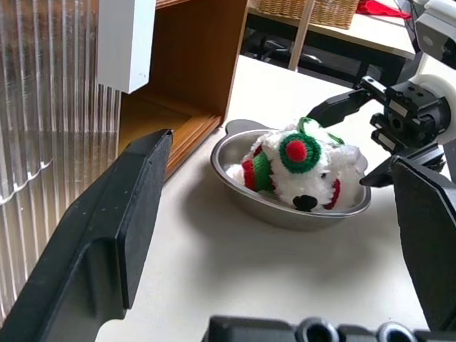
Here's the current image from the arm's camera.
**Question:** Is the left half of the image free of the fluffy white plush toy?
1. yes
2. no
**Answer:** 1

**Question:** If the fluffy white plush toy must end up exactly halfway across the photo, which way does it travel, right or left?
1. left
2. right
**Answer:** 1

